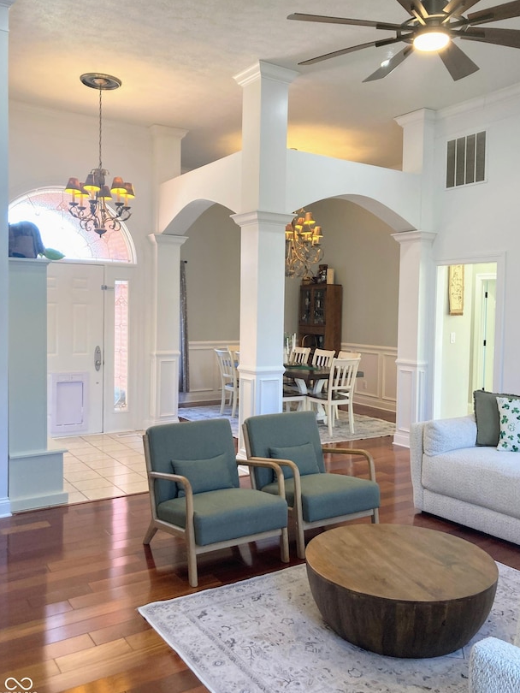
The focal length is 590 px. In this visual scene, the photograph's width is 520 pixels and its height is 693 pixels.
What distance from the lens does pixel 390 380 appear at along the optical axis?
29.7 ft

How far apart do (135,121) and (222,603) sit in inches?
223

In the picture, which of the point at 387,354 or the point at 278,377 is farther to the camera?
the point at 387,354

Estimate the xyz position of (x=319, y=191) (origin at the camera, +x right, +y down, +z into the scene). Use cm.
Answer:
(58, -151, 572)

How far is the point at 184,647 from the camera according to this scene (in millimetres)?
2605

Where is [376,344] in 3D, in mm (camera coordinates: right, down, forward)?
(1844, -35, 9315)

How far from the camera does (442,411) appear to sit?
6805 mm

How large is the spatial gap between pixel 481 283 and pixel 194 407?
458 cm

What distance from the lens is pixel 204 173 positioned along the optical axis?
6.16 meters

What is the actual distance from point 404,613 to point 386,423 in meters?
5.66

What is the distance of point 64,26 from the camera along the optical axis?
15.1 feet

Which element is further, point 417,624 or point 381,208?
point 381,208

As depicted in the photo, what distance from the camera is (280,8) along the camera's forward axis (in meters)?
4.22

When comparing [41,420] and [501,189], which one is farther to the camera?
[501,189]

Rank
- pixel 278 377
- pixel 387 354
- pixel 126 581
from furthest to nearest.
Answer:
1. pixel 387 354
2. pixel 278 377
3. pixel 126 581

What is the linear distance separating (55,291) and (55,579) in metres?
4.16

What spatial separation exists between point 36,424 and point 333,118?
178 inches

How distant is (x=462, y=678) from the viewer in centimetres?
240

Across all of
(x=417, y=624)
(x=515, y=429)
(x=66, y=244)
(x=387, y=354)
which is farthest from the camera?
(x=387, y=354)

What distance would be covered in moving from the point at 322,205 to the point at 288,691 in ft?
29.5

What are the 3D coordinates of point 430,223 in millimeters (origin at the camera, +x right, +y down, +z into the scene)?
(1916, -1378, 6606)

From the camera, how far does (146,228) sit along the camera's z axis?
23.8ft

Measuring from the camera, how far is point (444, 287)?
663 centimetres
